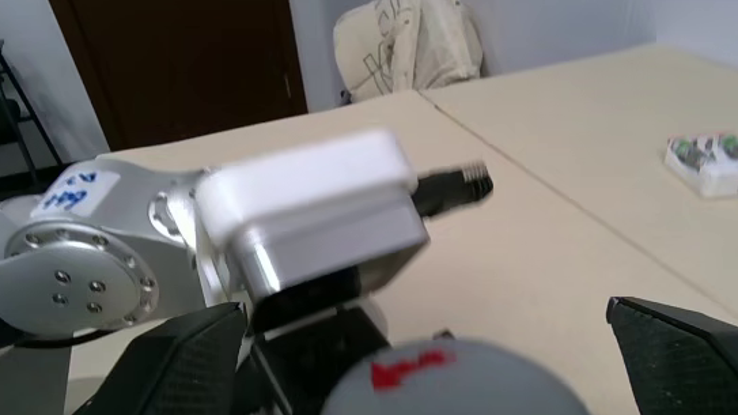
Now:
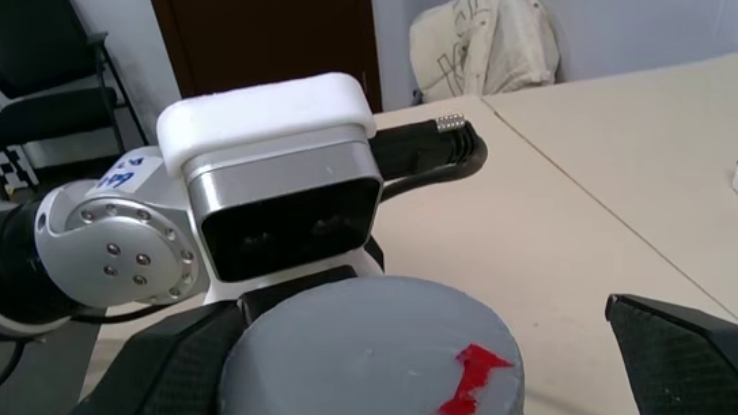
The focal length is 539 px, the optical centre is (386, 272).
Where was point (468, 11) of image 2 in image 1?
[390, 11]
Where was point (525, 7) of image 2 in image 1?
[447, 6]
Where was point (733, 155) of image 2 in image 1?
[660, 135]
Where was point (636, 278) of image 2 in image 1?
[593, 254]
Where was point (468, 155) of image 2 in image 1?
moved
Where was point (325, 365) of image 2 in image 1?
moved
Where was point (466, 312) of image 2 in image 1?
moved
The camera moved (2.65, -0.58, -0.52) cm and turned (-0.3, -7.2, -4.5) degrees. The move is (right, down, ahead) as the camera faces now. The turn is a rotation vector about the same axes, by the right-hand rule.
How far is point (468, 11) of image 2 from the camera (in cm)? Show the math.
Match in image 1: (390, 11)
Lens distortion: small
Corrected for the turn = (390, 11) rotated by (0.3, 7.2, 4.5) degrees = (479, 8)
Disparity in x = 479 − 468 = 11 px
Pixels from centre = 479 − 386 = 93 px
Depth = (focal length × move right − pixels from centre × move ahead) ÷ disparity = (539 × 2.65 − 93 × (-0.52)) ÷ 11 = (1428.35 − (-48.36)) ÷ 11 = 1476.71 ÷ 11 = 134.2 cm
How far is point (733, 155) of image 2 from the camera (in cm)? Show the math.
Match in image 1: (660, 135)
Lens distortion: small
Corrected for the turn = (660, 135) rotated by (0.3, 7.2, 4.5) degrees = (763, 148)
Disparity in x = 763 − 733 = 30 px
Pixels from centre = 763 − 386 = 377 px
Depth = (focal length × move right − pixels from centre × move ahead) ÷ disparity = (539 × 2.65 − 377 × (-0.52)) ÷ 30 = (1428.35 − (-196.04)) ÷ 30 = 1624.39 ÷ 30 = 54.1 cm
